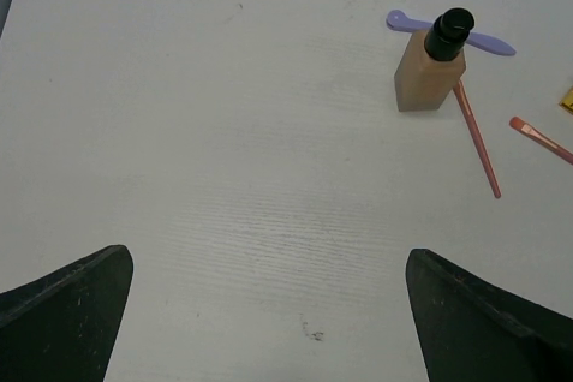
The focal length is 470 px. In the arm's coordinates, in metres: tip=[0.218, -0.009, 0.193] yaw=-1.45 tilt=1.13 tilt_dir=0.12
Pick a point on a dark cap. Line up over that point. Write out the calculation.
Dark cap: pixel (451, 34)
Where the gripper would land: (279, 293)
Gap right in the image ≈ 0.101 m
Gap up in the image ≈ 0.142 m
Image right, in the arm's axes = (cos(yaw), sin(yaw)) = (cos(-1.45), sin(-1.45)) = (0.121, -0.993)
Image up, in the arm's axes = (-sin(yaw), cos(yaw)) = (0.993, 0.121)
Move = gap right · image right + gap up · image up = 0.101 · (0.121, -0.993) + 0.142 · (0.993, 0.121) = (0.153, -0.083) m
Goal = tip + move = (0.218, -0.009) + (0.153, -0.083) = (0.371, -0.092) m
Distance to move = √(0.153² + (-0.083)²) = 0.174 m
Lined up before moving (within 0.02 m)? 0.174 ≥ 0.02, so no
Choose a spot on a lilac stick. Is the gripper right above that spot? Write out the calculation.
Lilac stick: pixel (481, 41)
Where the gripper would land: (279, 293)
Gap right in the image ≈ 0.160 m
Gap up in the image ≈ 0.197 m
Image right, in the arm's axes = (cos(yaw), sin(yaw)) = (cos(-1.45), sin(-1.45)) = (0.121, -0.993)
Image up, in the arm's axes = (-sin(yaw), cos(yaw)) = (0.993, 0.121)
Move = gap right · image right + gap up · image up = 0.160 · (0.121, -0.993) + 0.197 · (0.993, 0.121) = (0.215, -0.135) m
Goal = tip + move = (0.218, -0.009) + (0.215, -0.135) = (0.433, -0.144) m
Distance to move = √(0.215² + (-0.135)²) = 0.254 m
Lined up (within 0.02 m)? 0.254 ≥ 0.02, so no
